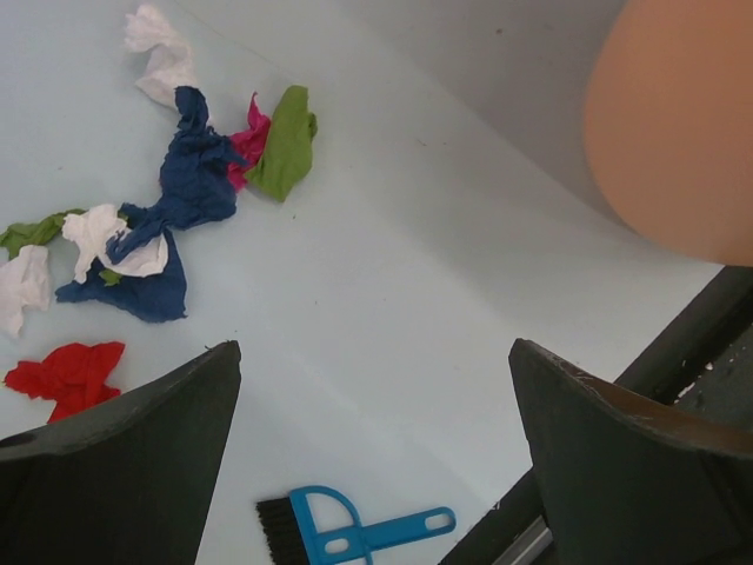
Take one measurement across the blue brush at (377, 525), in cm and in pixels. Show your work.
Actual size ≈ 15.8 cm
Edge pixels: (262, 525), (454, 525)
Size in pixels = 454 − 262 = 192 px
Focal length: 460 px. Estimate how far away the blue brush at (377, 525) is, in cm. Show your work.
Distance = focal length × actual size / size in pixels = 460 × 15.8 / 192 = 37.9 cm
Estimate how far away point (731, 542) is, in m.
0.058
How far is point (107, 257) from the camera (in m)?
0.344
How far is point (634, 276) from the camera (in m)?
0.350
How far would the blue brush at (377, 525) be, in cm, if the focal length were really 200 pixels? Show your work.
Distance = focal length × actual size / size in pixels = 200 × 15.8 / 192 = 16.5 cm
